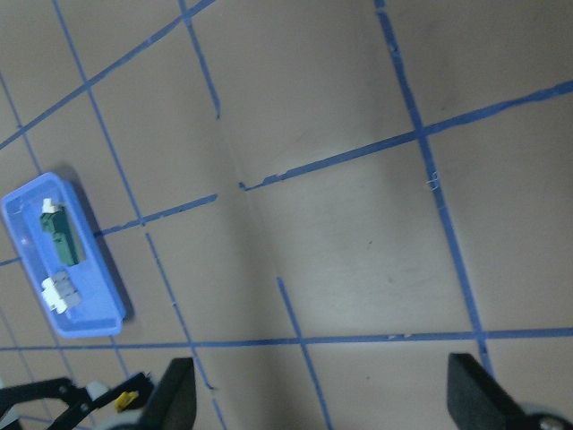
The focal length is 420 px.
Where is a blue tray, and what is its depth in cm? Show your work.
Position in the image: (98, 315)
Edges: (29, 183), (95, 335)
Size in the image = sqrt((95 - 29)^2 + (335 - 183)^2) = 166 px
Actual size: about 33.1 cm
Distance from the camera = focal length * actual size / size in the image = 420 * 33.1 / 166 = 83.7 cm
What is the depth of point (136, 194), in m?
0.70
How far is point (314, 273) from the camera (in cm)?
56.1
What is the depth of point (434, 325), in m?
0.49
